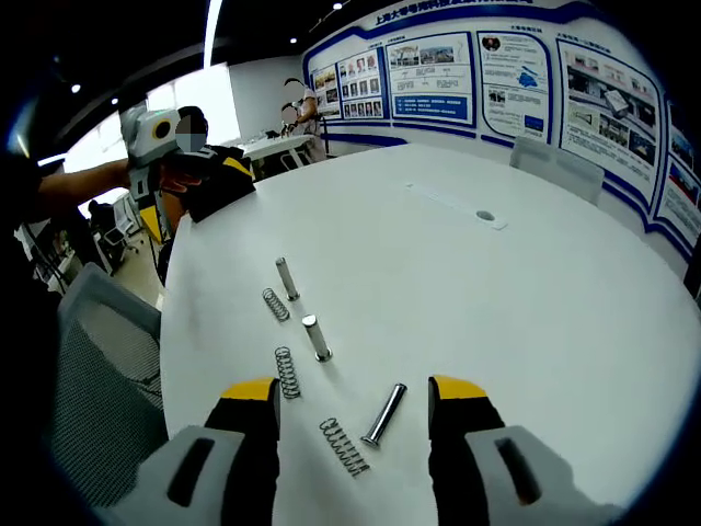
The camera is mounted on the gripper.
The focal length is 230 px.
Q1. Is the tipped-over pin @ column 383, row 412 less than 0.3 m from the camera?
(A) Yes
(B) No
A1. A

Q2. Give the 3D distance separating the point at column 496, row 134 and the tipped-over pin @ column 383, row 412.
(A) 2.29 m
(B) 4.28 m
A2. A

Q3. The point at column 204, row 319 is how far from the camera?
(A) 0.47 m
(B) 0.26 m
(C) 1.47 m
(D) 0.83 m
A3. B

